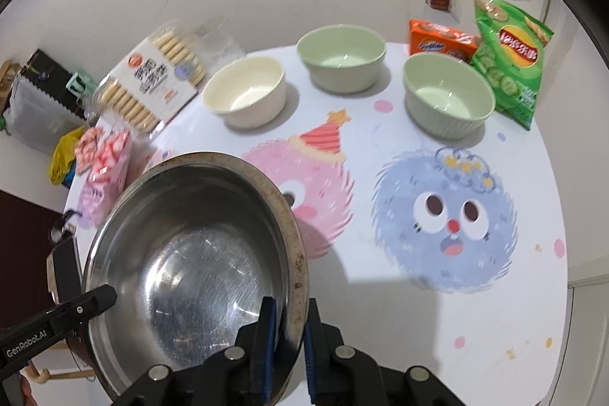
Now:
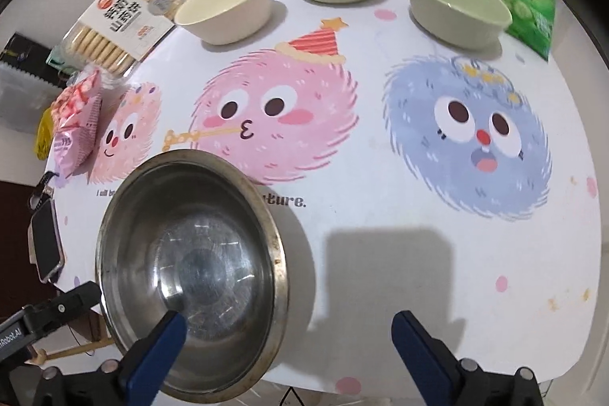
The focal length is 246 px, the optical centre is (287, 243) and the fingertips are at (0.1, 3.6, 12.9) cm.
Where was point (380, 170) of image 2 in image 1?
[366, 260]
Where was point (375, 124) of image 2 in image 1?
[365, 221]
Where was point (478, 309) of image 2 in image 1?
[438, 361]
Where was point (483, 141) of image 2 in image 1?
[453, 230]
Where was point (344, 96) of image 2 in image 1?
[343, 195]
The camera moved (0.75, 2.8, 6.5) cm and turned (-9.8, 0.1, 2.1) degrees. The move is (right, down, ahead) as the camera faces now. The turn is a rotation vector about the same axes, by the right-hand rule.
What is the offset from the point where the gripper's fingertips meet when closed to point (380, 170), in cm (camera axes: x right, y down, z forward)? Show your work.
Match in image 1: (366, 260)
Lens distortion: too large to triangulate
Estimated depth ≈ 16.7 cm
Right of the camera ≈ 6.9 cm
Down from the camera ≈ -5.4 cm
Offset = (right, down, depth) - fingertips = (6.9, -5.4, 16.7) - (0.1, 3.6, 12.9) = (6.8, -9.0, 3.8) cm
Between the fingers? no
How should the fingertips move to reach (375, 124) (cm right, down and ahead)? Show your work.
Match in image 1: (365, 221)
Lens distortion: too large to triangulate
Estimated depth ≈ 16.9 cm
Right of the camera ≈ 7.0 cm
Down from the camera ≈ -9.4 cm
Offset = (right, down, depth) - fingertips = (7.0, -9.4, 16.9) - (0.1, 3.6, 12.9) = (6.9, -13.0, 4.0) cm
Between the fingers? no
